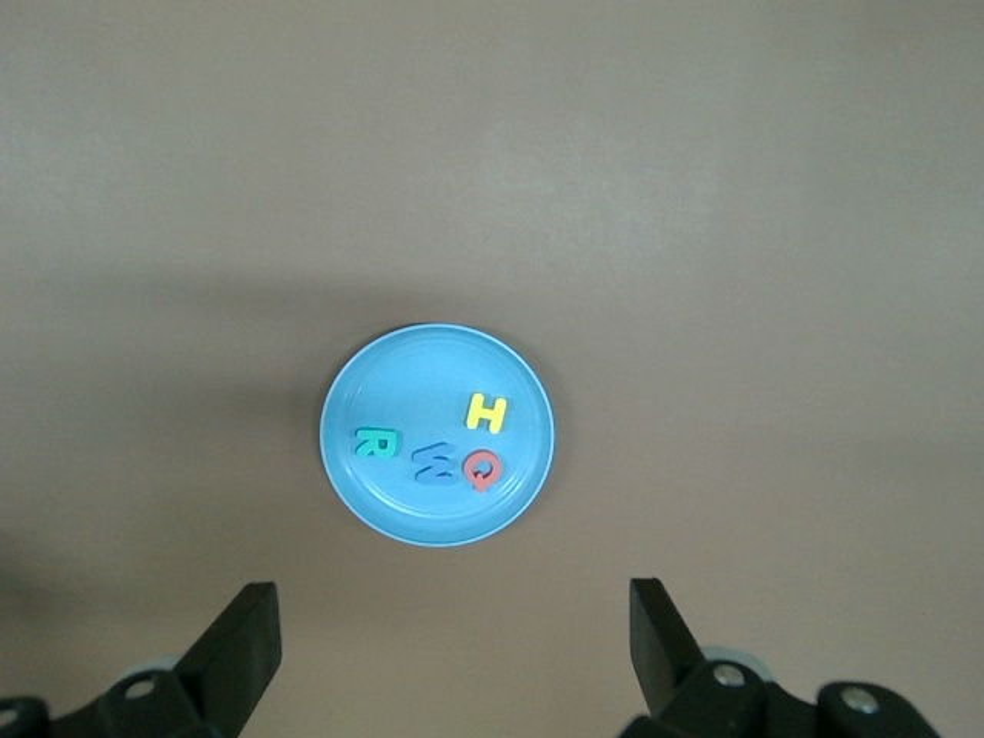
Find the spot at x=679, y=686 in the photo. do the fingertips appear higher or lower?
In the photo, the fingertips appear higher than the spot at x=679, y=686.

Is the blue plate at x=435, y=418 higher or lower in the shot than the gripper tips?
In the shot, the blue plate at x=435, y=418 appears higher than the gripper tips.

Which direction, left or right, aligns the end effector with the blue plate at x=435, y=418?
The blue plate? left.

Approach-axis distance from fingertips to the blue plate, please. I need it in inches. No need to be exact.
It's 14 inches.

